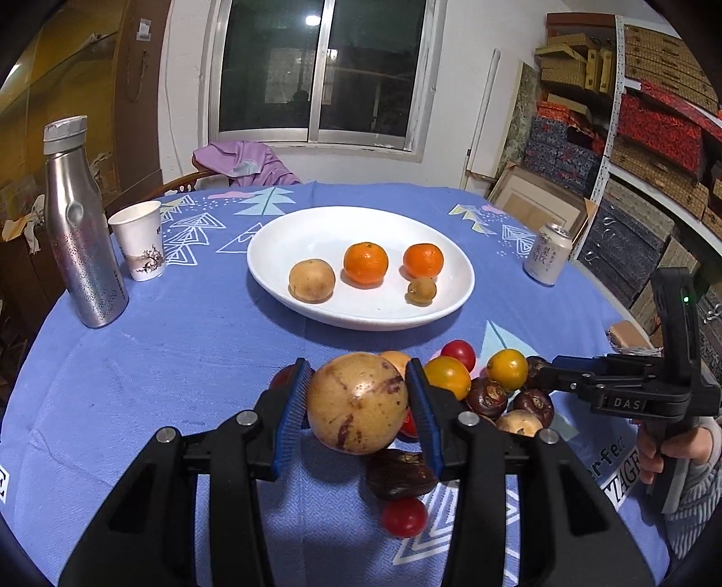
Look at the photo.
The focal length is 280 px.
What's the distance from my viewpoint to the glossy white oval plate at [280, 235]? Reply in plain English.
In this image, the depth of the glossy white oval plate at [280, 235] is roughly 34.1cm.

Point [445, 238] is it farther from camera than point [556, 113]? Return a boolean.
false

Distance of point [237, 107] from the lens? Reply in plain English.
The range from the camera to point [237, 107] is 111.7cm.

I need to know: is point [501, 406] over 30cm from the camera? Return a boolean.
false

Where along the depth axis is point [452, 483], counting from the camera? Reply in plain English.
Point [452, 483] has a depth from the camera of 15.0cm.

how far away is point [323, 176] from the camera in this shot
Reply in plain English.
The z-distance from the camera to point [323, 176] is 133.6cm.

